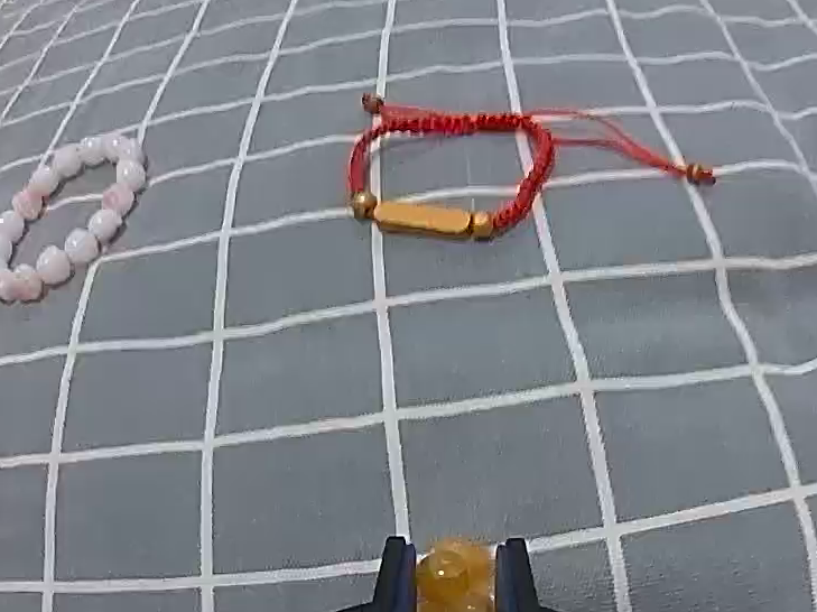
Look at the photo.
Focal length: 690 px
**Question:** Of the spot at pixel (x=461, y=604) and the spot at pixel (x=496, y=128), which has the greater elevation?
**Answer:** The spot at pixel (x=461, y=604)

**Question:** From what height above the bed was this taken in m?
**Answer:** 0.157m

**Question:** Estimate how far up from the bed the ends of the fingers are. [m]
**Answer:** 0.026m

